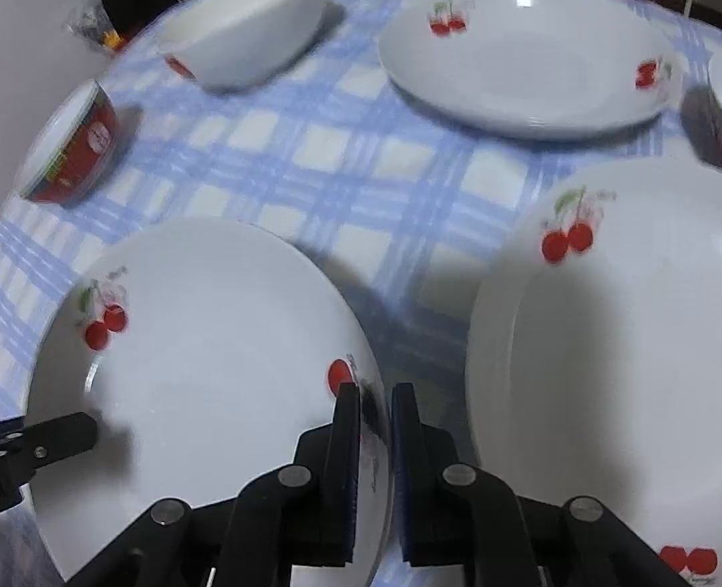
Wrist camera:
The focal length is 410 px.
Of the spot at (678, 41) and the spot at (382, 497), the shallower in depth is the spot at (382, 497).
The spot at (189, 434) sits 161 mm from the camera.
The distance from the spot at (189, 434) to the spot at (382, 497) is 95 mm.
